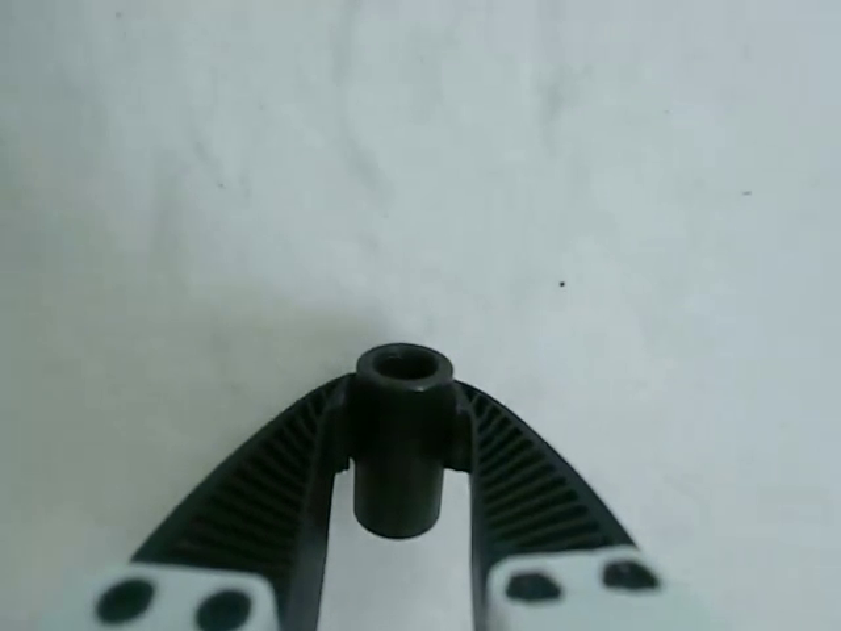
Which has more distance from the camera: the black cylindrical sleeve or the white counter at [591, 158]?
The white counter
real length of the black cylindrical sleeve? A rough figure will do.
~4 cm
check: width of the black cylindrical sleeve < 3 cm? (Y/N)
Y
